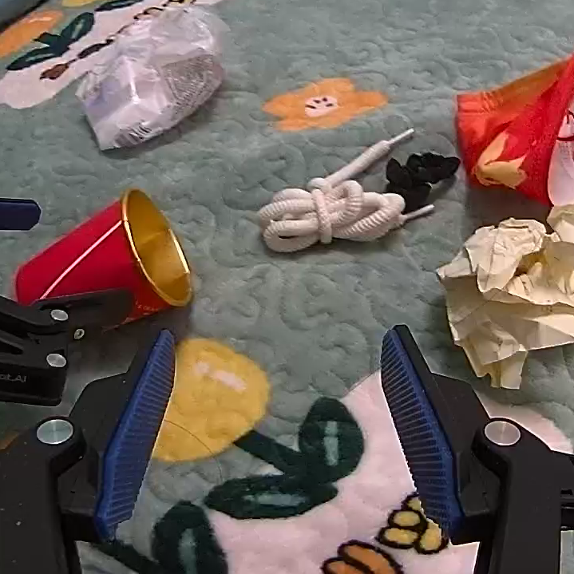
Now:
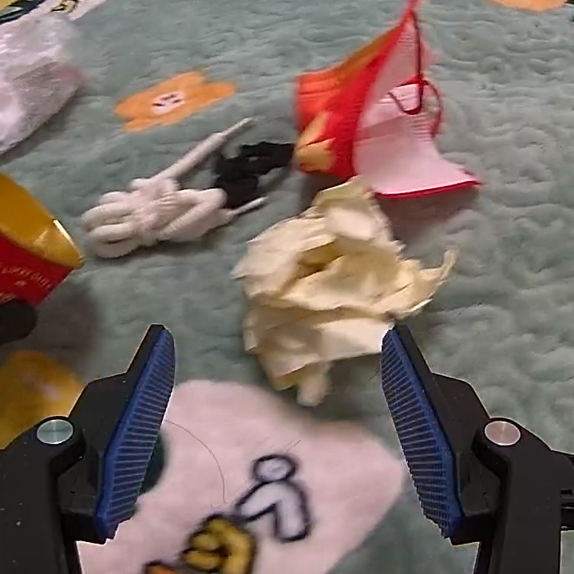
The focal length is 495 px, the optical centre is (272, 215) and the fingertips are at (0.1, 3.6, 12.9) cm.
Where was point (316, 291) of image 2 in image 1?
[532, 289]
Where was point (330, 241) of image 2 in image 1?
[540, 248]
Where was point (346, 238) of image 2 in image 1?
[567, 247]
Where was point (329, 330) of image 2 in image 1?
[543, 323]
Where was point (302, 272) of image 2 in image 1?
[520, 274]
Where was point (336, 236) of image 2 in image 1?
[546, 245]
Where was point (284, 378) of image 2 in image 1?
[488, 366]
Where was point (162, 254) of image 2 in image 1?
[339, 251]
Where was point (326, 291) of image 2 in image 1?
[540, 290]
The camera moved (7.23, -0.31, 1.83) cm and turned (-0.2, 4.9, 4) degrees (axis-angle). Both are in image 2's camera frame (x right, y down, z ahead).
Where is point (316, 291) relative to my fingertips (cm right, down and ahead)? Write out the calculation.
Same point in image 1: (532, 289)
Lens distortion: too large to triangulate
Depth by eye ~ 15.9 cm
Right of the camera = (x - centre x) * depth / focal length = (316 - 272) * 15.9 / 495 = 1.4 cm
Down from the camera = (y - centre y) * depth / focal length = (291 - 215) * 15.9 / 495 = 2.4 cm
Offset = (right, down, depth) - fingertips = (1.4, 2.4, 15.9) - (0.1, 3.6, 12.9) = (1.3, -1.2, 3.0) cm
If I closed now, would that point be between the fingertips? no
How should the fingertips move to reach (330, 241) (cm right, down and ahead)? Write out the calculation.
Same point in image 1: (540, 248)
Lens distortion: too large to triangulate
Depth by eye ~ 16.7 cm
Right of the camera = (x - centre x) * depth / focal length = (330 - 272) * 16.7 / 495 = 2.0 cm
Down from the camera = (y - centre y) * depth / focal length = (241 - 215) * 16.7 / 495 = 0.9 cm
Offset = (right, down, depth) - fingertips = (2.0, 0.9, 16.7) - (0.1, 3.6, 12.9) = (1.9, -2.7, 3.8) cm
If I closed now, would that point be between the fingertips? no
